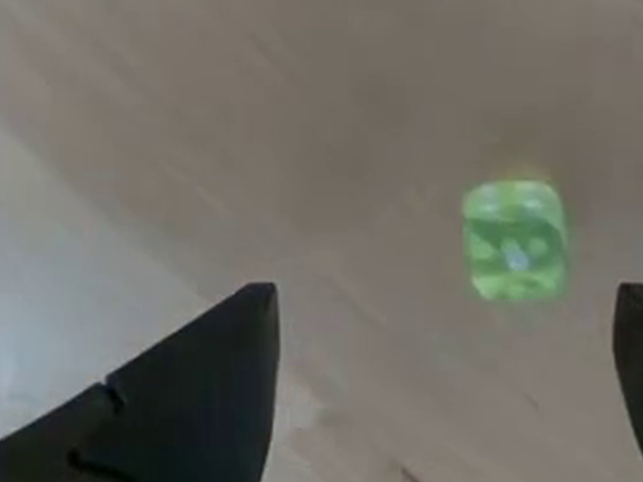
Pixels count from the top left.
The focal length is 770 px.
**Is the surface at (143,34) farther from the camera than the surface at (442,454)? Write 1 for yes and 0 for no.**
0

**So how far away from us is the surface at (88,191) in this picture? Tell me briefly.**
It's about 12.1 centimeters away.

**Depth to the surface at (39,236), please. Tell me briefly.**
12.5 centimeters, roughly.

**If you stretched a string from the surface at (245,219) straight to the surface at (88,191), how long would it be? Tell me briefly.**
Best guess: 2.4 centimeters.

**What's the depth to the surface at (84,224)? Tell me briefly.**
Somewhere near 12.4 centimeters.

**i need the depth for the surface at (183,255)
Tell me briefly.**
The surface at (183,255) sits about 12.4 centimeters away.

